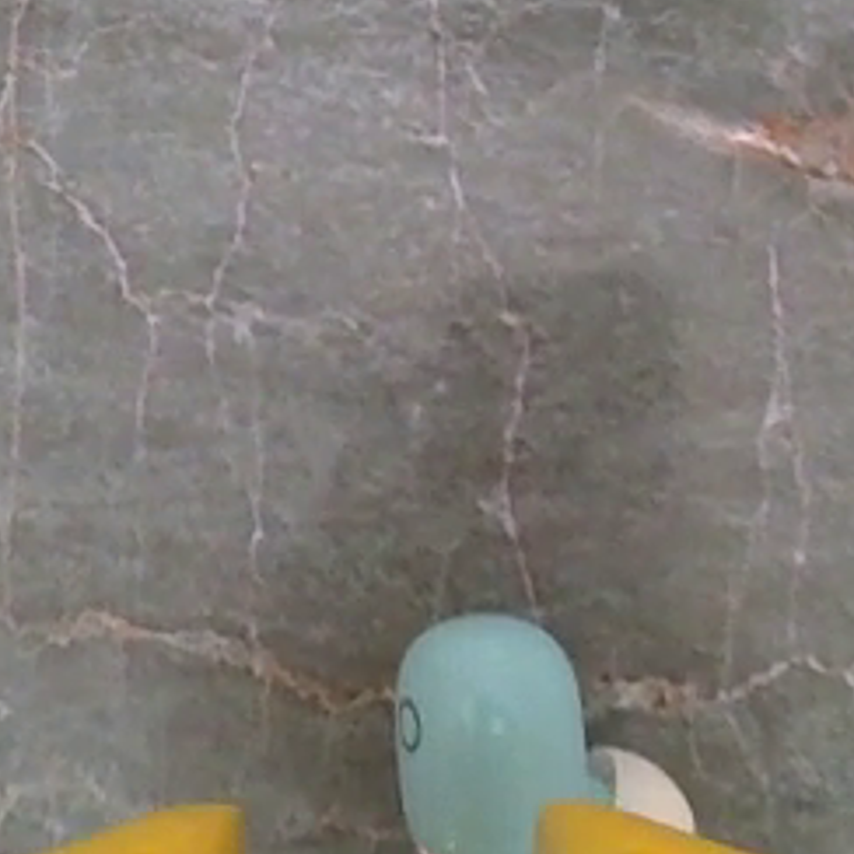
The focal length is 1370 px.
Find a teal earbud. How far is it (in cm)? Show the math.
Location: (491, 747)
Edge pixels: (401, 782), (581, 724)
Span in pixels = sqrt((581 - 401)**2 + (782 - 724)**2) = 189 px
Real span ~ 1.5 cm
Distance = focal length * real span / span in pixels = 1370 * 1.5 / 189 = 10.9 cm
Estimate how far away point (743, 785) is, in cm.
11.6
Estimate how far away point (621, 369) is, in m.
0.118
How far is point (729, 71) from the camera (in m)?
0.118
